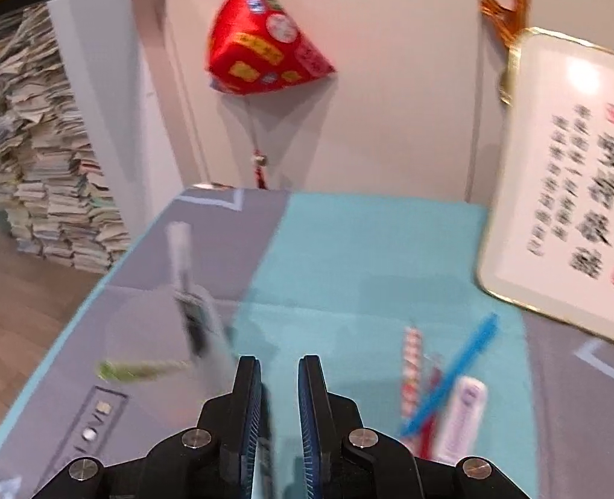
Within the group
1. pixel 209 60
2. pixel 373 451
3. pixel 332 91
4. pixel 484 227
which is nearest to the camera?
pixel 373 451

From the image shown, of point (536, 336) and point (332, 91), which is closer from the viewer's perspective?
point (536, 336)

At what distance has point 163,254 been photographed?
397mm

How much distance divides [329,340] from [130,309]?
15.5 centimetres

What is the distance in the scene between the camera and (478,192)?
603mm

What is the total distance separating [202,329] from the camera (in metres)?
0.176

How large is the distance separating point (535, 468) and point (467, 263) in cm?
20.5

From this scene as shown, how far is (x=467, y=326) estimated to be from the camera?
11.23 inches

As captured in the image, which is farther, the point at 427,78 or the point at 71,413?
the point at 427,78

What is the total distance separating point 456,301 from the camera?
30.6 cm

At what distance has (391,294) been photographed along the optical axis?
0.321m

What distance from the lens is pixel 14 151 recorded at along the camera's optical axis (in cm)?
96.9

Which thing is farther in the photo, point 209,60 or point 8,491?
point 209,60

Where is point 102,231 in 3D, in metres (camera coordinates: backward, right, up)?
(-1.030, -0.632, 0.063)

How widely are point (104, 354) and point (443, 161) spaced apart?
1.860 ft

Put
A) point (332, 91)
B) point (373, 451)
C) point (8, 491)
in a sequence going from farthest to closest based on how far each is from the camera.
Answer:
point (332, 91) > point (8, 491) > point (373, 451)

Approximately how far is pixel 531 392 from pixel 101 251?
4.060 feet

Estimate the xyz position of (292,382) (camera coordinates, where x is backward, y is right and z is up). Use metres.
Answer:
(-0.263, -0.010, -0.098)

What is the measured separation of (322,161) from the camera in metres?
0.662

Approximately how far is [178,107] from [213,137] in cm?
9.4

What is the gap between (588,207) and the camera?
242 mm

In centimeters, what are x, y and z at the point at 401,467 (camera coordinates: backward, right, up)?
(-6.6, 2.1, -4.5)

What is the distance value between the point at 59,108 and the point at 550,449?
112.3 centimetres
